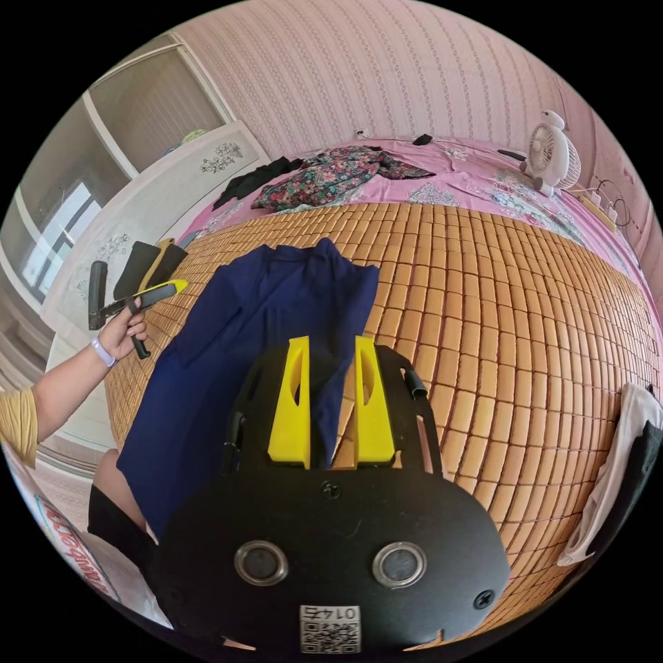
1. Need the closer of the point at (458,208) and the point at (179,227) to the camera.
point at (458,208)
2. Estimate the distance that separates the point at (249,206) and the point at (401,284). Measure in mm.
810
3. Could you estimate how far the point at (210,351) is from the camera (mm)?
320
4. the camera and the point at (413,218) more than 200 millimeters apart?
yes
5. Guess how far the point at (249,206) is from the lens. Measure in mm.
702
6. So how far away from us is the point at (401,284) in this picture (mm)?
256
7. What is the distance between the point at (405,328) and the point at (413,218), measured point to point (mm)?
251
